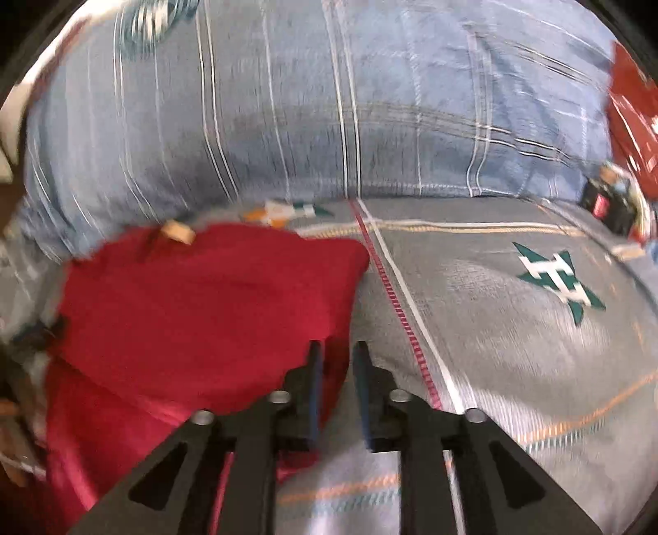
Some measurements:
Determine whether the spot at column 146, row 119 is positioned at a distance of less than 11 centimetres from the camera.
No.
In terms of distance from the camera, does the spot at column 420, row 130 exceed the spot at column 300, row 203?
No.
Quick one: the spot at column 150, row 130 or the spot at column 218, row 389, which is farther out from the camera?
The spot at column 150, row 130.
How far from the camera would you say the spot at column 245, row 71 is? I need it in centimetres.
19.2 centimetres.
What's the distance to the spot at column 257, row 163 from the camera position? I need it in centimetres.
25.9 centimetres.
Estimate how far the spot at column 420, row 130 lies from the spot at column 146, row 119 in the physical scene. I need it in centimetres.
33.7 centimetres.
